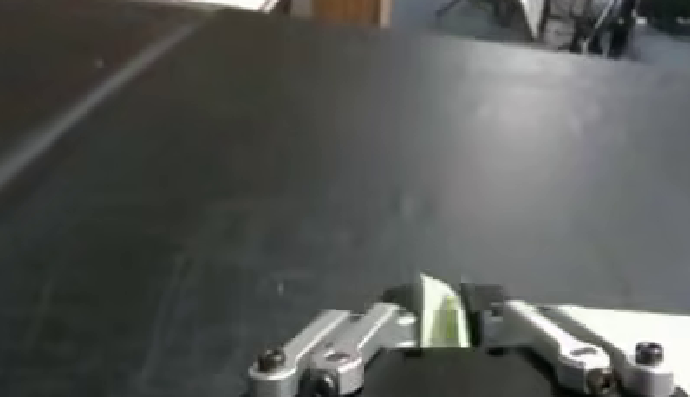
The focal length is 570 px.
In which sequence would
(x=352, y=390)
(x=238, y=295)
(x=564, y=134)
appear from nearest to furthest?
1. (x=352, y=390)
2. (x=238, y=295)
3. (x=564, y=134)

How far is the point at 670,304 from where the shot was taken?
0.850ft

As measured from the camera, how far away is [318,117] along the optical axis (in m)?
0.39

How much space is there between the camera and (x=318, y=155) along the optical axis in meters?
0.35

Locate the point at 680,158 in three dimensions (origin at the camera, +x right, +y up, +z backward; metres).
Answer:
(0.237, 0.027, -0.374)

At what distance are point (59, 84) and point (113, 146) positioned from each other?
0.10 meters

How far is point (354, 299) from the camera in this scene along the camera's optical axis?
25.3 centimetres

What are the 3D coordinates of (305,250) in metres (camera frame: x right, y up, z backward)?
(-0.018, -0.024, -0.277)

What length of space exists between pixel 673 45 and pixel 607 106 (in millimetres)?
3246

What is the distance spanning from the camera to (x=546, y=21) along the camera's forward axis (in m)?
3.09

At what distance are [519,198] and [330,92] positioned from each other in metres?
0.17

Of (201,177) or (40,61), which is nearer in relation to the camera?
(201,177)

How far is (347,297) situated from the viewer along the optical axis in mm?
253

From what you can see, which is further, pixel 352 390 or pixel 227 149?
pixel 227 149

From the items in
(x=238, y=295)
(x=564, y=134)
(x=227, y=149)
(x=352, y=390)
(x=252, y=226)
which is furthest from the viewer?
(x=564, y=134)

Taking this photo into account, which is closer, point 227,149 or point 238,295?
point 238,295

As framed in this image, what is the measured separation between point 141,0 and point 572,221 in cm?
45.3

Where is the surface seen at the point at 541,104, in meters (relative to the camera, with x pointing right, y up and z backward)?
(0.154, 0.073, -0.429)

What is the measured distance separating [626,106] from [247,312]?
1.155 feet

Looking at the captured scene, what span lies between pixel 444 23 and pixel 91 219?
3.06 m

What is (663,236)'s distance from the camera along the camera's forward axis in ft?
0.99

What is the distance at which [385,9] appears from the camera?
3.179 ft

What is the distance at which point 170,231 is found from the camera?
0.28 m
